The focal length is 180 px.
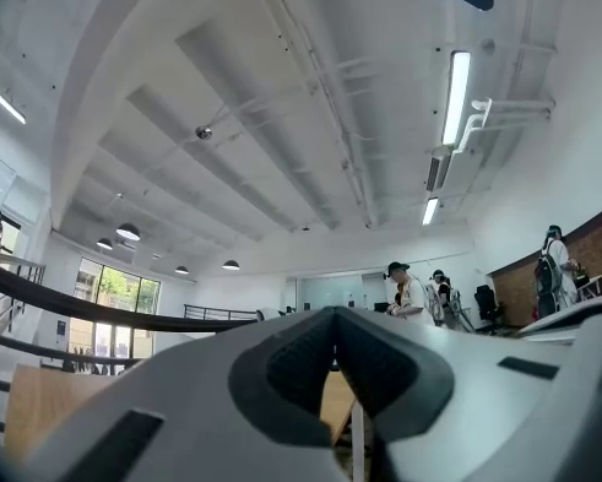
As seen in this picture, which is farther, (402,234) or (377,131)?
(402,234)

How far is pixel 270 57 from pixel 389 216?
449.8cm

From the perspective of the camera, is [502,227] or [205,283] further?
[205,283]

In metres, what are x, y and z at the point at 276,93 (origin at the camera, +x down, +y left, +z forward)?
(-1.927, 0.388, 2.017)

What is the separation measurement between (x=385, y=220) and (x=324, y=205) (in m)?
1.887

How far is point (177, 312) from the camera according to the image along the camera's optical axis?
236.71 inches

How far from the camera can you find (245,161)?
3387mm

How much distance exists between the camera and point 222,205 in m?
4.968

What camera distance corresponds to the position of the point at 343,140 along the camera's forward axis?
233.6 centimetres

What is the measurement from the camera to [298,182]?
3766 mm

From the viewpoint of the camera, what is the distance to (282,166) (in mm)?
3240

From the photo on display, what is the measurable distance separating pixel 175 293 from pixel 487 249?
9.873 meters

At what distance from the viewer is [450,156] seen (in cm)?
178.3

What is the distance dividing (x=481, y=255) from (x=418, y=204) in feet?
7.461

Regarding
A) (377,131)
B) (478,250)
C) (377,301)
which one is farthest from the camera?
(377,301)

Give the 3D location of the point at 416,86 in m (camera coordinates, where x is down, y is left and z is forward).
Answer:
(-1.880, -1.365, 1.515)

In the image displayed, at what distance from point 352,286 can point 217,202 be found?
15.238 feet

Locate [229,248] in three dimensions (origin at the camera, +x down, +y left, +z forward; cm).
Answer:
(30.6, 267.6, 693.6)

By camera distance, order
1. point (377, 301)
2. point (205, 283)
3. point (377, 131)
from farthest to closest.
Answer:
1. point (205, 283)
2. point (377, 301)
3. point (377, 131)

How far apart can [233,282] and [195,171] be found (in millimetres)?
4002

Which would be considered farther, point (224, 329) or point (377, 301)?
point (377, 301)

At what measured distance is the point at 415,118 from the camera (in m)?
1.937

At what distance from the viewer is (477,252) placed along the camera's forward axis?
3.679m
